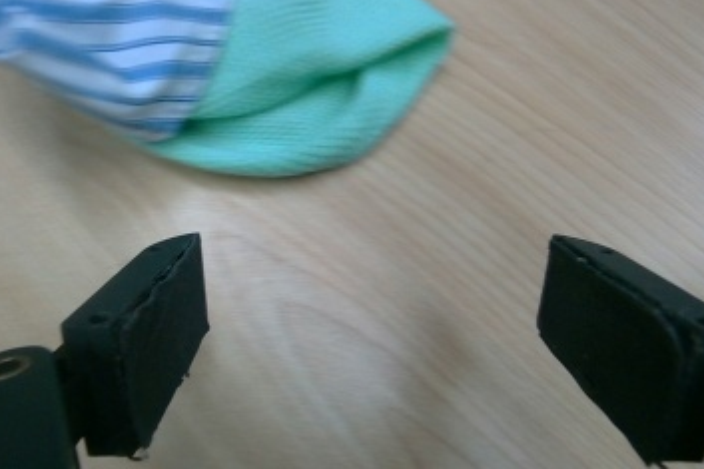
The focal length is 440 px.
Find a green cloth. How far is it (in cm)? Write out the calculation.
Pixel: (334, 52)
Opposite edges: (228, 40), (384, 133)
Size in pixels = sqrt((384 - 228)**2 + (133 - 40)**2) = 182 px
Real size ~ 6.0 cm
Depth = focal length * real size / size in pixels = 440 * 6.0 / 182 = 14.5 cm
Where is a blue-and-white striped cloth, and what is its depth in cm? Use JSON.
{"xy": [118, 46], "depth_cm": 12.8}
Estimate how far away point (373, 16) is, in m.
0.15
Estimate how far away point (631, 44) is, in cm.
19.3
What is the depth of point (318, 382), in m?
0.12
